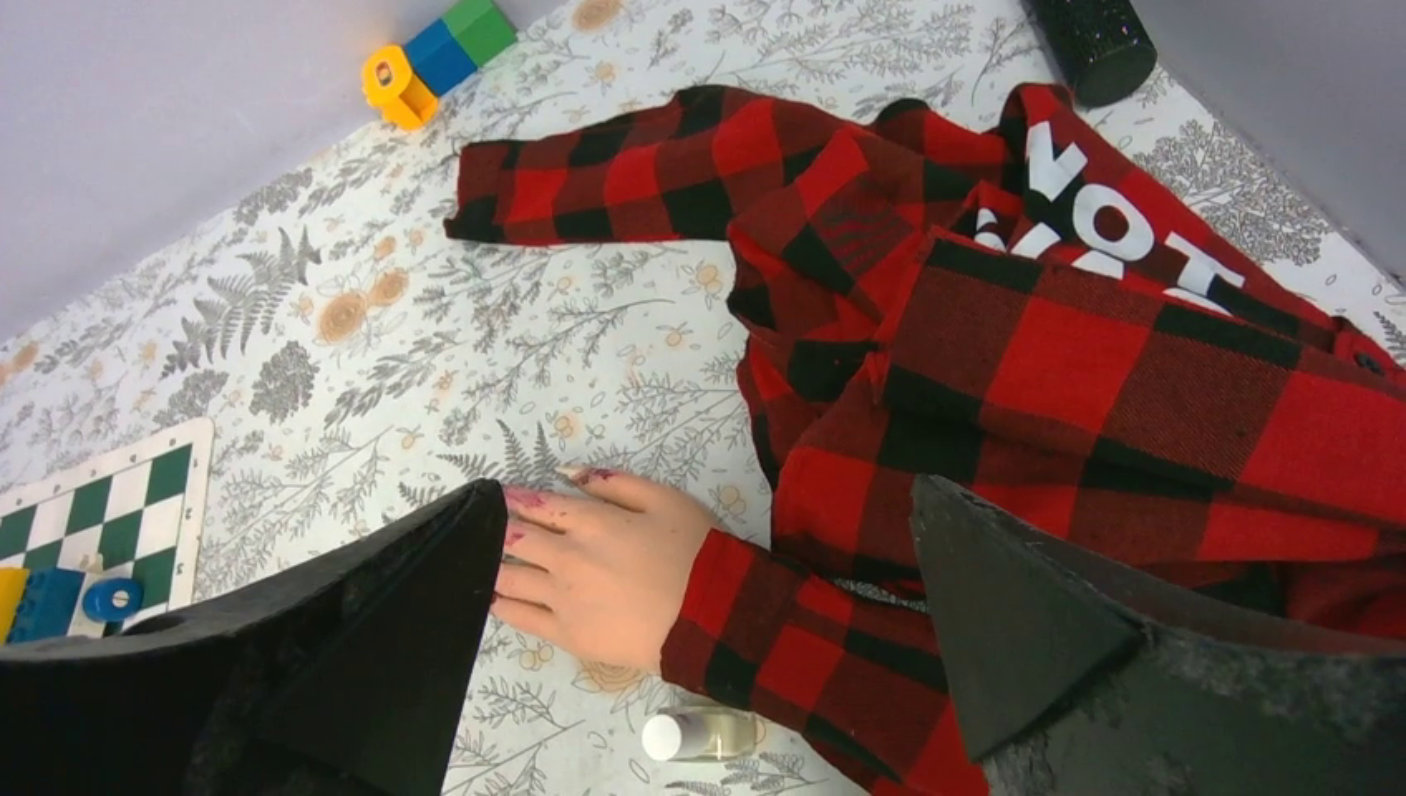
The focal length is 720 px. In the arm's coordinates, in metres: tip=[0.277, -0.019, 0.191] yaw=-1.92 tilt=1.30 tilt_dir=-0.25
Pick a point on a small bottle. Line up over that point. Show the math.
Small bottle: at (710, 730)
Spot straight below the gripper: (829, 590)
Offset right in the picture ≈ -0.054 m
Offset up in the picture ≈ -0.048 m
Picture right, in the arm's axes = (cos(yaw), sin(yaw)) = (cos(-1.92), sin(-1.92)) = (-0.342, -0.940)
Picture up, in the arm's axes = (-sin(yaw), cos(yaw)) = (0.940, -0.342)
Move = offset right × picture right + offset up × picture up = -0.054 × (-0.342, -0.940) + (-0.048) × (0.940, -0.342) = (-0.027, 0.067) m
Goal = tip + move = (0.277, -0.019) + (-0.027, 0.067) = (0.250, 0.048) m
Distance to move = √((-0.027)² + 0.067²) = 0.072 m
Lined up to begin with (within 0.02 m)? 0.072 ≥ 0.02, so no
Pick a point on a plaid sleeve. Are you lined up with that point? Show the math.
Plaid sleeve: at (803, 654)
Spot straight below the gripper: (829, 590)
Offset right in the picture ≈ -0.011 m
Offset up in the picture ≈ -0.022 m
Picture right, in the arm's axes = (cos(yaw), sin(yaw)) = (cos(-1.92), sin(-1.92)) = (-0.342, -0.940)
Picture up, in the arm's axes = (-sin(yaw), cos(yaw)) = (0.940, -0.342)
Move = offset right × picture right + offset up × picture up = -0.011 × (-0.342, -0.940) + (-0.022) × (0.940, -0.342) = (-0.017, 0.018) m
Goal = tip + move = (0.277, -0.019) + (-0.017, 0.018) = (0.260, -0.001) m
Distance to move = √((-0.017)² + 0.018²) = 0.025 m
Lined up (within 0.02 m)? 0.025 ≥ 0.02, so no
